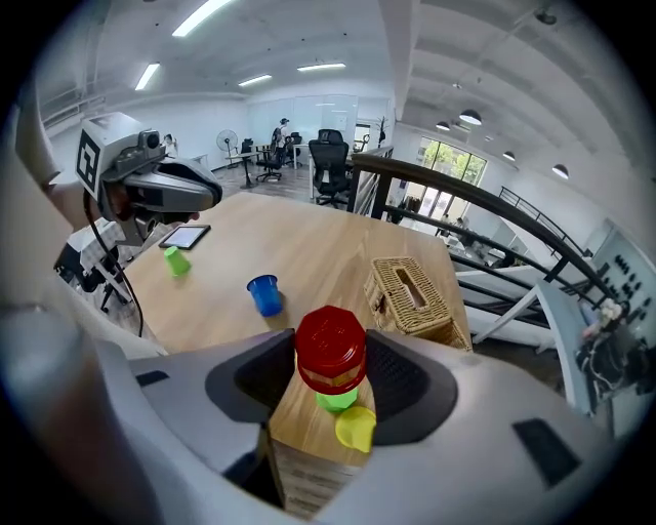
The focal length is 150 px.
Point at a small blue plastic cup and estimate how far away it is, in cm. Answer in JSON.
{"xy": [263, 295], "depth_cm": 31.4}
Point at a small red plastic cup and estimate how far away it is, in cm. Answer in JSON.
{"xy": [329, 344], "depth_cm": 9.5}
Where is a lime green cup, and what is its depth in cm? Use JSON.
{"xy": [337, 398], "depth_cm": 17.2}
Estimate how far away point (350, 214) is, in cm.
73.4
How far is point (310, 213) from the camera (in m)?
0.712
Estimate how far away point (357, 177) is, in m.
0.738
